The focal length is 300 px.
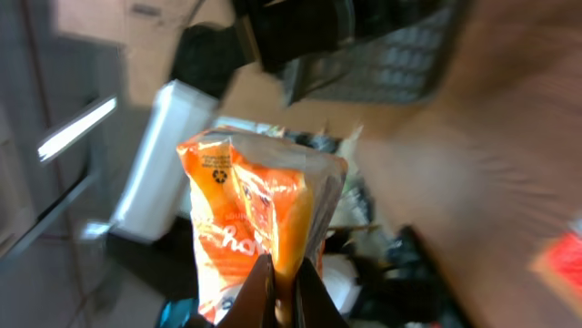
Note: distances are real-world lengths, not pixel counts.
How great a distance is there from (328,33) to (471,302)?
1.301 feet

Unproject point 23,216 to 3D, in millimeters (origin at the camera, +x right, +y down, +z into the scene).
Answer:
(-1719, 347, 1894)

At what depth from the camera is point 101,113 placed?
2.579m

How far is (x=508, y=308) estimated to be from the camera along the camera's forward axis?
0.347 metres

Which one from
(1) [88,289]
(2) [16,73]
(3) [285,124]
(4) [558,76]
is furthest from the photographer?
(1) [88,289]

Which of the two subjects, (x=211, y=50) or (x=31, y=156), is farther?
(x=31, y=156)

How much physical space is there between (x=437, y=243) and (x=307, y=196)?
477 millimetres

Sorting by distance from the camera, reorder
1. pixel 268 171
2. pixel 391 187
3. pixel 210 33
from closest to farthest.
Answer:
pixel 268 171 → pixel 210 33 → pixel 391 187

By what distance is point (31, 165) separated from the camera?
2309mm

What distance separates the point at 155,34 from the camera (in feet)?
2.232

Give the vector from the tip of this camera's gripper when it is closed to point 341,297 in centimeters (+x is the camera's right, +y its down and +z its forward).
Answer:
(7.1, 14.5, 29.8)

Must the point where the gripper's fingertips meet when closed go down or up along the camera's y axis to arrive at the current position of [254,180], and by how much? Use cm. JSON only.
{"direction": "up", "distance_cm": 2.9}

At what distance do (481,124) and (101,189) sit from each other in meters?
3.528

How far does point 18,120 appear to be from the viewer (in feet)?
7.328

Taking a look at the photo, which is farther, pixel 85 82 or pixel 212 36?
pixel 85 82

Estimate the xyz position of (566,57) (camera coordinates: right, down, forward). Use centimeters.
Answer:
(30.6, -11.5, 32.2)

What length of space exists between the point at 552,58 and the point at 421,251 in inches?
12.96

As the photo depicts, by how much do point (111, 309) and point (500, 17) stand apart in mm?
3999

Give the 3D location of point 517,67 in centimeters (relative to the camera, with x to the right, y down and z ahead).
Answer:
(29.8, -12.3, 37.9)

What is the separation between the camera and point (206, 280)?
0.398 feet

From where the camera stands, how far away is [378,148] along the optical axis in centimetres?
74.1

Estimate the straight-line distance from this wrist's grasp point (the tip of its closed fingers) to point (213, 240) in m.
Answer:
0.040

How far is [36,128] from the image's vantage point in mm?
2408

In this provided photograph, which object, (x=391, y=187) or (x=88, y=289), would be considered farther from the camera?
(x=88, y=289)

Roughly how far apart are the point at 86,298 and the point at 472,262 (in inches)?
152.04

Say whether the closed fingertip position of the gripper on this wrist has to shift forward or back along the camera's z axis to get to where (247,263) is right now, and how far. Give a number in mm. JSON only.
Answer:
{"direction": "forward", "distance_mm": 21}

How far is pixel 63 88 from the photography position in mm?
2602
